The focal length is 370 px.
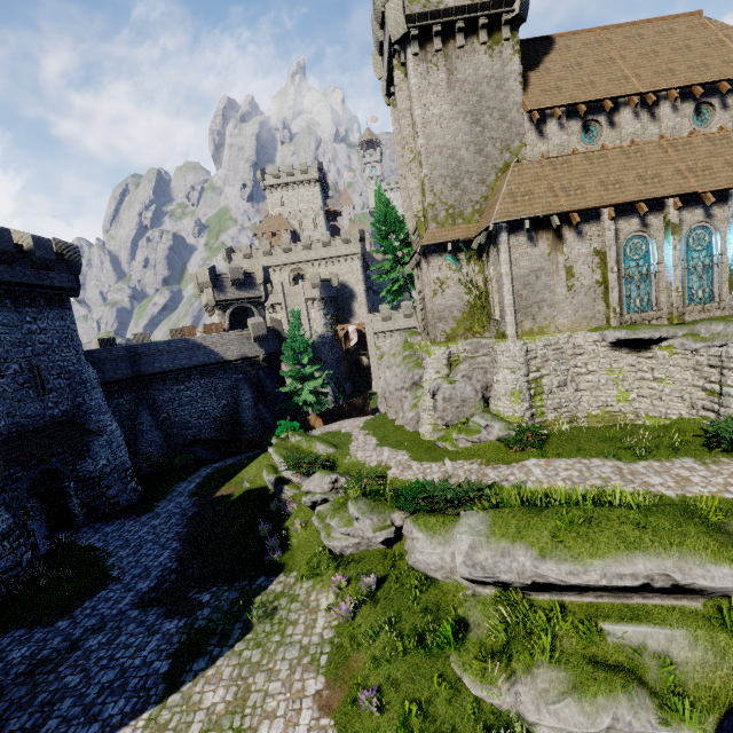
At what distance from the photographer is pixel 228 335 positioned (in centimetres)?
3341

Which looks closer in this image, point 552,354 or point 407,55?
point 552,354

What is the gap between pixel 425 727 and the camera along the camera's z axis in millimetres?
8172

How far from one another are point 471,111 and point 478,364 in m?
13.7

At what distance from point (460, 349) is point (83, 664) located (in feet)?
65.7

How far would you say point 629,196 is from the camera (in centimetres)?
1708

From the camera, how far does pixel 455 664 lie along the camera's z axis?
9234 mm

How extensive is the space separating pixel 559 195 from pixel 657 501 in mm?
13831

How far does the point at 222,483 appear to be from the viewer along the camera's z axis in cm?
2533

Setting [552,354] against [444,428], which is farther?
[444,428]

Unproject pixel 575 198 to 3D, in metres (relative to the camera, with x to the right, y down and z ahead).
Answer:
(9.88, -7.93, 17.33)

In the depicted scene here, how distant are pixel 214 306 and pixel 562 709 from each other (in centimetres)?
3783

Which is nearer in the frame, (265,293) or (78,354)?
(78,354)

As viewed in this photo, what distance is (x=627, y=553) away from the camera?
315 inches

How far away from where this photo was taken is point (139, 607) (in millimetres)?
14109

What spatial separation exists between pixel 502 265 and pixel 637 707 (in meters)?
15.8

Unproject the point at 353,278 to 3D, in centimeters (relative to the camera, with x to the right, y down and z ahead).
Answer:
(-201, -1339, 5600)

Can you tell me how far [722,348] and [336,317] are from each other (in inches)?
1773

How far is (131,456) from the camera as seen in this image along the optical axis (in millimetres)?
29328

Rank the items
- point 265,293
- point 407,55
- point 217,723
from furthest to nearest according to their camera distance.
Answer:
1. point 265,293
2. point 407,55
3. point 217,723

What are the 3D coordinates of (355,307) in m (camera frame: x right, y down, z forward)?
(-1.68, -9.10, 56.56)

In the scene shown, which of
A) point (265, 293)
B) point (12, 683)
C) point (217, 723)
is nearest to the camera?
point (217, 723)

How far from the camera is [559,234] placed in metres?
17.7
